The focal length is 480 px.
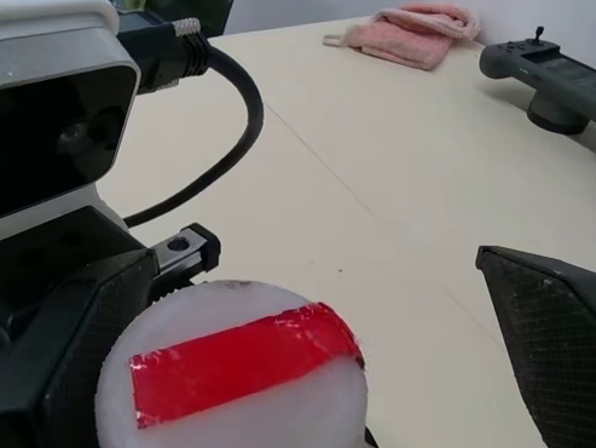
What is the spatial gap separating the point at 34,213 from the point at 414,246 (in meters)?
0.302

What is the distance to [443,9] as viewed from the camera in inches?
27.67

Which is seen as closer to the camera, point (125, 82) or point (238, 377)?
point (238, 377)

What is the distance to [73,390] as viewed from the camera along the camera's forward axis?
64 mm

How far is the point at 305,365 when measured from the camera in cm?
7.1

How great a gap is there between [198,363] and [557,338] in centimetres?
5.5

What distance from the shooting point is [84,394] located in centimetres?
6.7

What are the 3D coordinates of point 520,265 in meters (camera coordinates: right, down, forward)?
(0.040, 0.008, 0.088)

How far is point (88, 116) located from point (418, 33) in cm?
66.2

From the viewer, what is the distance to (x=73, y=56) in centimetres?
8.4

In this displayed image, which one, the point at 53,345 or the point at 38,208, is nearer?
the point at 53,345

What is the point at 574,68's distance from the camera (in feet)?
1.774

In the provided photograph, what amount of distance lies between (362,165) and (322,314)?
38.3 centimetres

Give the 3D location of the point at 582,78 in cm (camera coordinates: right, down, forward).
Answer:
(30.3, -15.6, 52.1)

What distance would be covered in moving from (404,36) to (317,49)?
120 mm

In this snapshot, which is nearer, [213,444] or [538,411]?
[213,444]

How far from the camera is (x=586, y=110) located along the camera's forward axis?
487 millimetres

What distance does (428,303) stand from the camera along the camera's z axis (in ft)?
1.094

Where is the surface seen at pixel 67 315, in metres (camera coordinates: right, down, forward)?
(-0.035, 0.014, 0.071)

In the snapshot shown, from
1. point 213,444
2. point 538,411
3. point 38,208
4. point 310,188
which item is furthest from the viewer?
point 310,188

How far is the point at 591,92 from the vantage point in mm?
496

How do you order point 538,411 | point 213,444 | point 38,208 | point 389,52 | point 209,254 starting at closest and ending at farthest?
1. point 213,444
2. point 538,411
3. point 38,208
4. point 209,254
5. point 389,52

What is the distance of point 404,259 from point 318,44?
41.3 centimetres
